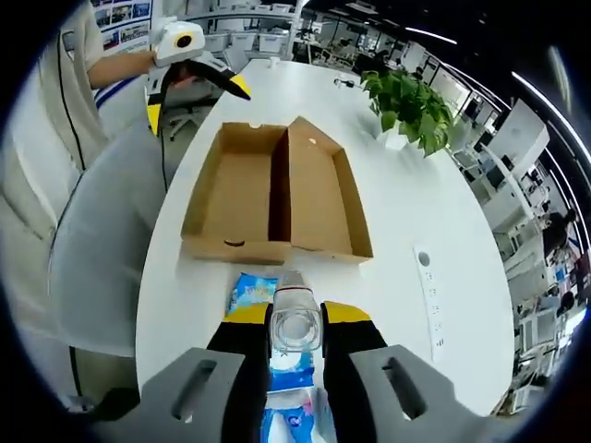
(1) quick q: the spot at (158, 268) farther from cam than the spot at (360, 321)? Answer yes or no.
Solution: Yes.
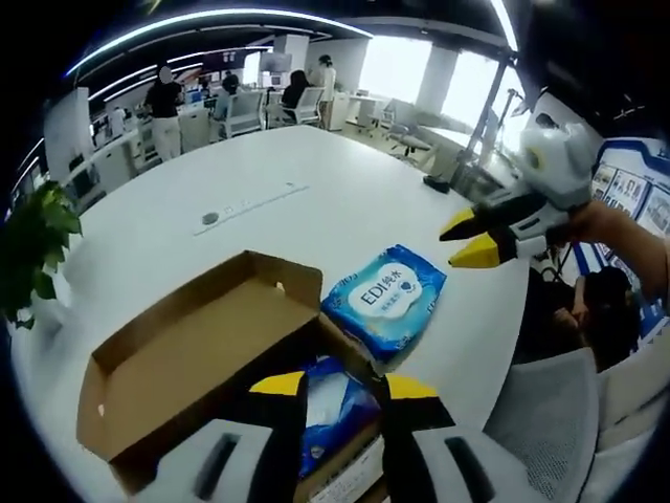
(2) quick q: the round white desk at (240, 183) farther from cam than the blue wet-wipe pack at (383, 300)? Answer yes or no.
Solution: Yes.
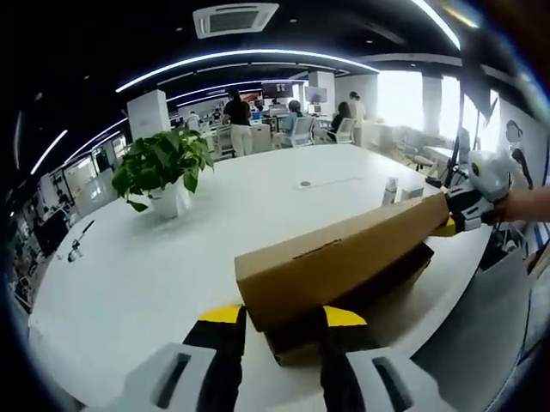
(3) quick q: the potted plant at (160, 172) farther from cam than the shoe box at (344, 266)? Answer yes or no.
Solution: Yes.
